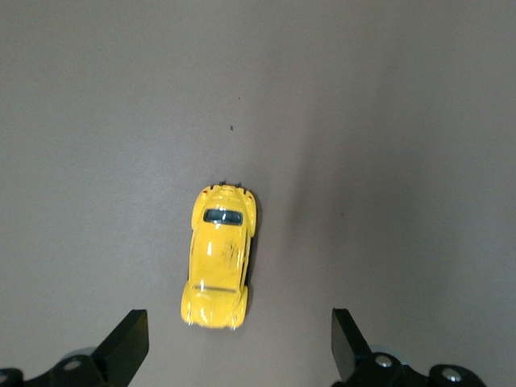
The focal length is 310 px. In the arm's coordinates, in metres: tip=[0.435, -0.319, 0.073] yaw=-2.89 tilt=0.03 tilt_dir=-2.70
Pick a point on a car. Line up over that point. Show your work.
Car: pixel (219, 256)
Where the gripper would land: (243, 283)
Error right in the picture ~ -0.015 m
Error up in the picture ~ 0.019 m
Picture right, in the arm's axes = (cos(yaw), sin(yaw)) = (cos(-2.89), sin(-2.89)) = (-0.969, -0.249)
Picture up, in the arm's axes = (-sin(yaw), cos(yaw)) = (0.249, -0.969)
Move = error right * picture right + error up * picture up = -0.015 * (-0.969, -0.249) + 0.019 * (0.249, -0.969) = (0.019, -0.015) m
New position = tip + move = (0.435, -0.319) + (0.019, -0.015) = (0.454, -0.334) m
Length of the move = sqrt(0.019**2 + (-0.015)**2) = 0.024 m
Lined up before the move (within 0.02 m)? 0.024 >= 0.02, so no
